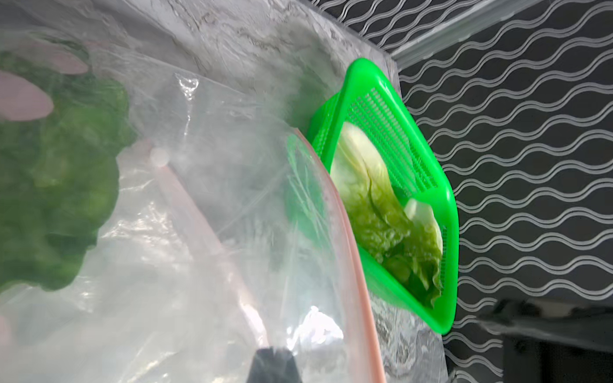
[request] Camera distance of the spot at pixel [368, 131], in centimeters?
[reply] 51.3 cm.
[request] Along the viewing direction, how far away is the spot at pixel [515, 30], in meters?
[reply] 0.667 m.
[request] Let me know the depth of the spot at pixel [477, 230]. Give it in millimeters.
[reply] 696 mm.
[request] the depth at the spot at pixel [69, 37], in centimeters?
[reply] 22.7 cm.
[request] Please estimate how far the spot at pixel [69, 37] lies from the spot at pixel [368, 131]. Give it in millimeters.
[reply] 414 mm.
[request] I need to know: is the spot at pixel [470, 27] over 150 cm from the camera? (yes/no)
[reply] No.
